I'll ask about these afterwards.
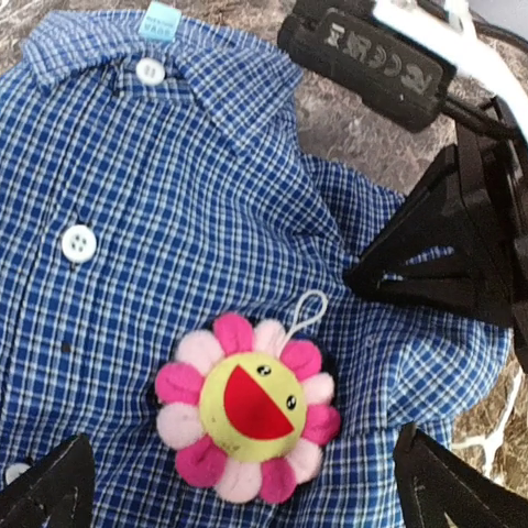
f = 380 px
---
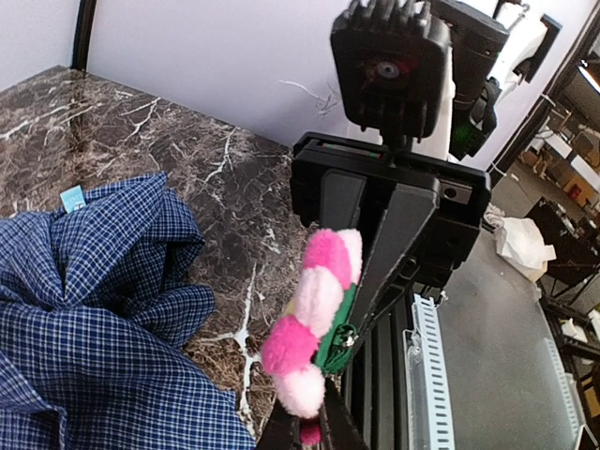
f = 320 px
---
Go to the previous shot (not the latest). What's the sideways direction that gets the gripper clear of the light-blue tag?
right
